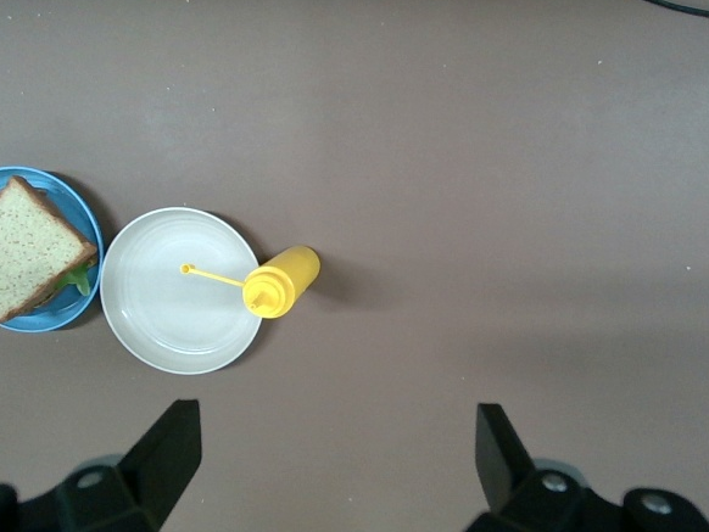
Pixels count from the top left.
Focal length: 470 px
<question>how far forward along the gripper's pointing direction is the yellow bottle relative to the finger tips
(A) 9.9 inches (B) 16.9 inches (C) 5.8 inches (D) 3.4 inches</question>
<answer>A</answer>
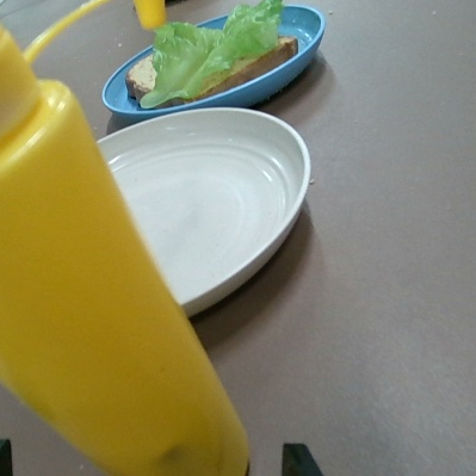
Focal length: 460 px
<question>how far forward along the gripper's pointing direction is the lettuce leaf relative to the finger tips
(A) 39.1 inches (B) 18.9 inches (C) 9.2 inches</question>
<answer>C</answer>
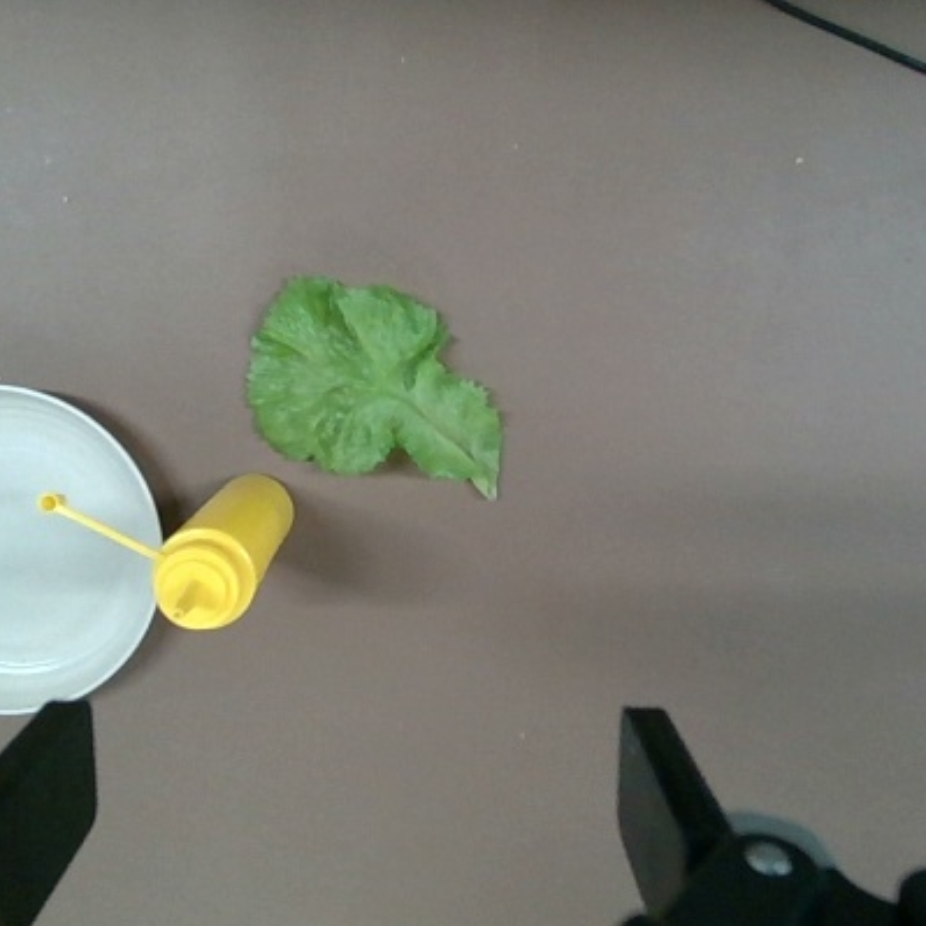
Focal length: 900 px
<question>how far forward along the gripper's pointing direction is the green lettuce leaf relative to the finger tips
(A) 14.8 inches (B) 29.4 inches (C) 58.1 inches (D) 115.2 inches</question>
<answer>A</answer>
